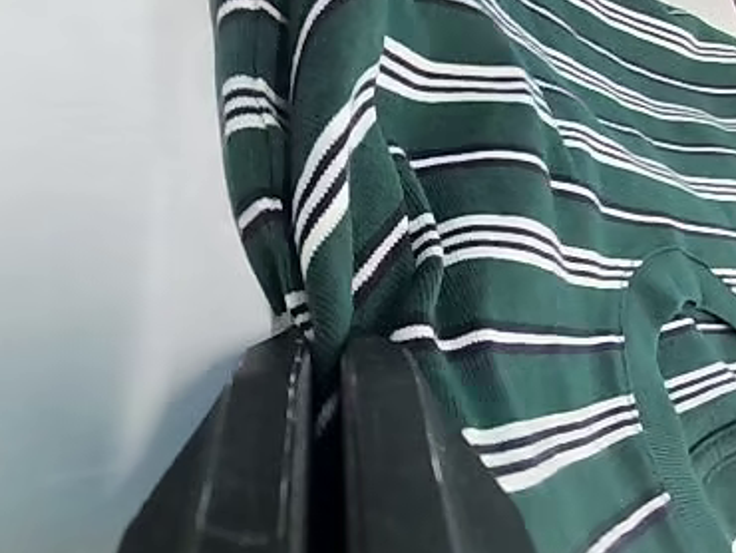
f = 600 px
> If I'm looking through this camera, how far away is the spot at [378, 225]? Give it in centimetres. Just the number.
10.4
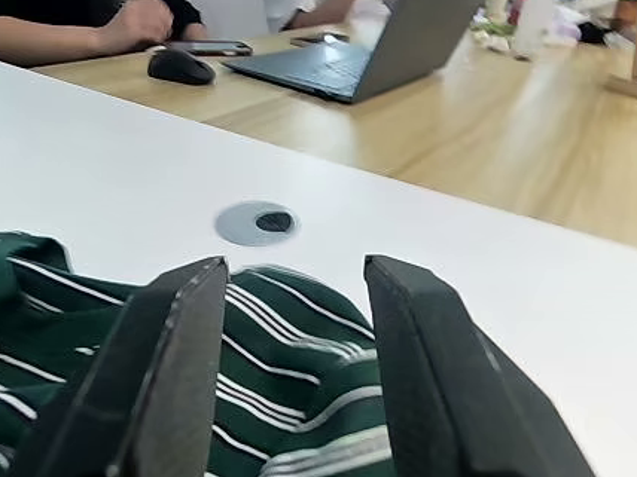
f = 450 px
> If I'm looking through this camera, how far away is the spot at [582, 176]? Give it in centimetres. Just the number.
45.9
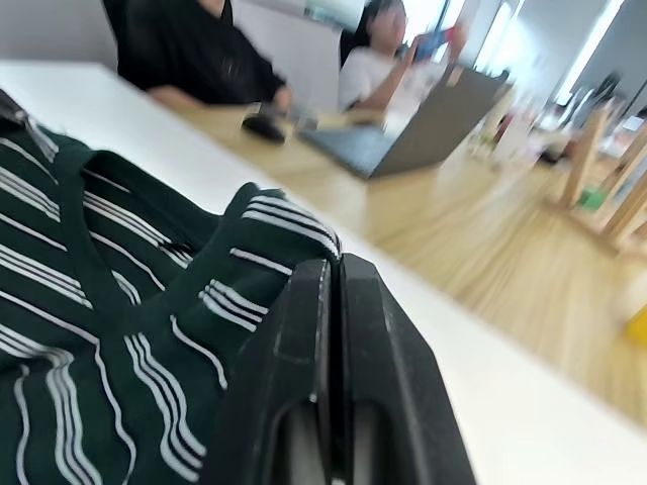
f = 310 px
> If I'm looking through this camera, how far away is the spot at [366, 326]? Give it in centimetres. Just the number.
6.4
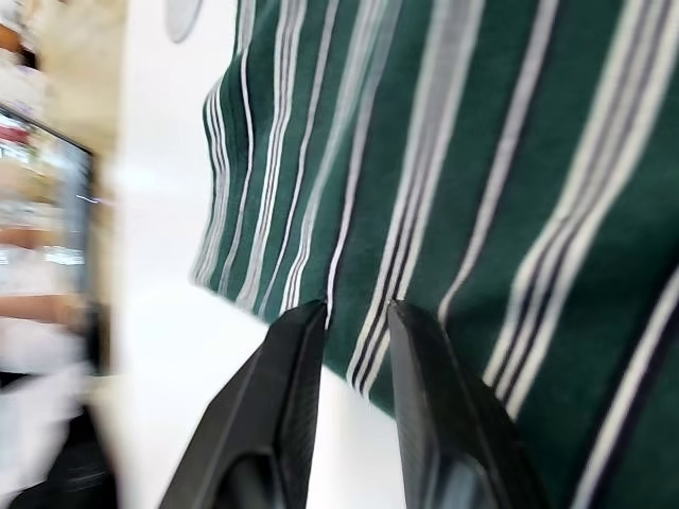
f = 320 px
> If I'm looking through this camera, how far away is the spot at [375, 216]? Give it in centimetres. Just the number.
10.2
